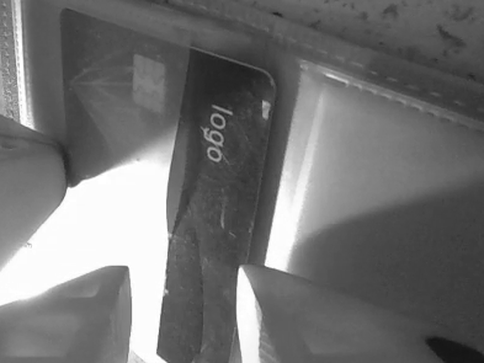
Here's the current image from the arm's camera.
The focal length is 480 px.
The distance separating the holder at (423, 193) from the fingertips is 5 cm.
